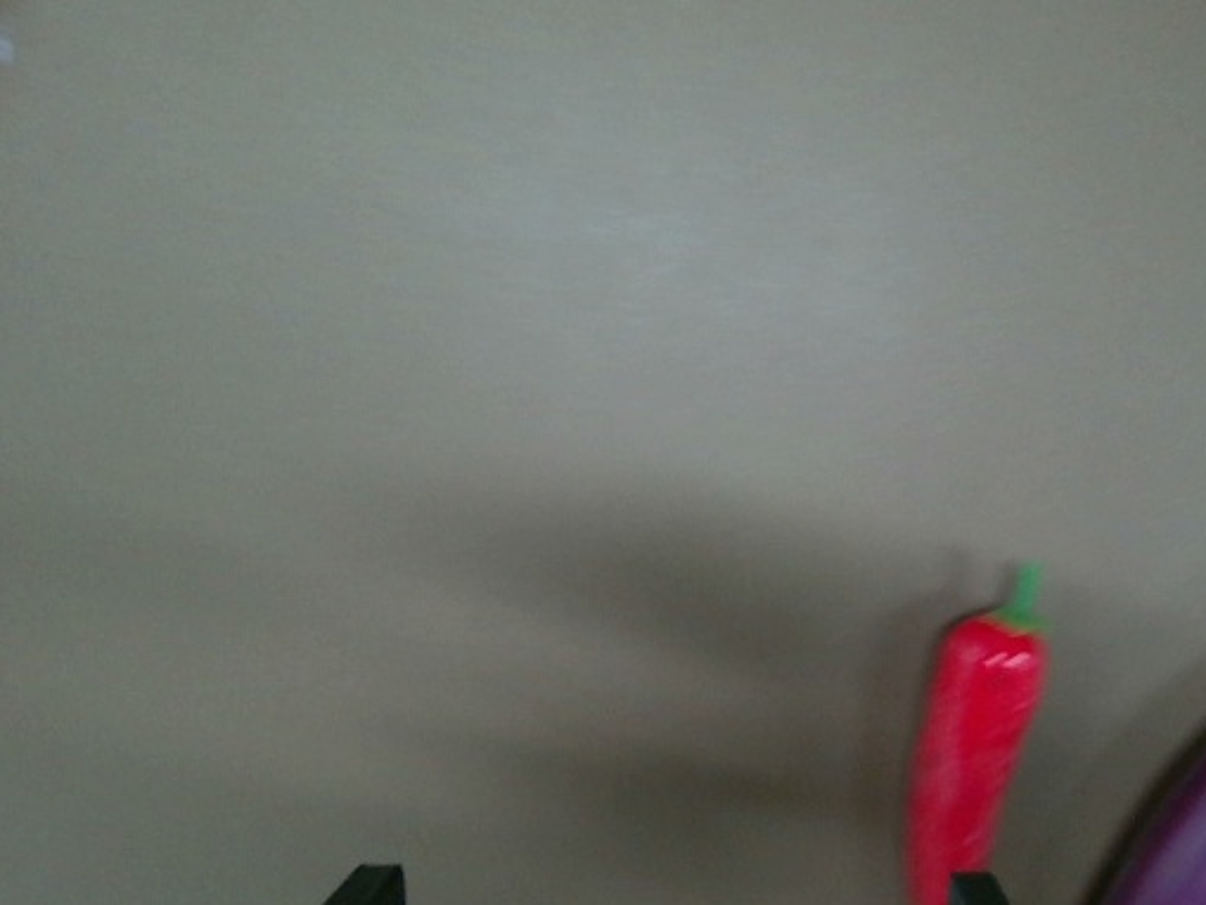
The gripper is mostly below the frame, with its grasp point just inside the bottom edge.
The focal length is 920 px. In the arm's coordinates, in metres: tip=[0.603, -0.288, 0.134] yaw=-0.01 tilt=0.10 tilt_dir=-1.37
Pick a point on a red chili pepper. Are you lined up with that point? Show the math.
Red chili pepper: pixel (991, 662)
Spot straight below the gripper: (696, 650)
Offset right in the image ≈ 0.091 m
Offset up in the image ≈ 0.000 m
Image right, in the arm's axes = (cos(yaw), sin(yaw)) = (cos(-0.01), sin(-0.01)) = (1.000, -0.010)
Image up, in the arm's axes = (-sin(yaw), cos(yaw)) = (0.010, 1.000)
Move = offset right × image right + offset up × image up = 0.091 × (1.000, -0.010) + 0.000 × (0.010, 1.000) = (0.091, -0.001) m
Goal = tip + move = (0.603, -0.288) + (0.091, -0.001) = (0.694, -0.289) m
Distance to move = √(0.091² + (-0.001)²) = 0.091 m
Lined up (within 0.02 m)? 0.091 ≥ 0.02, so no
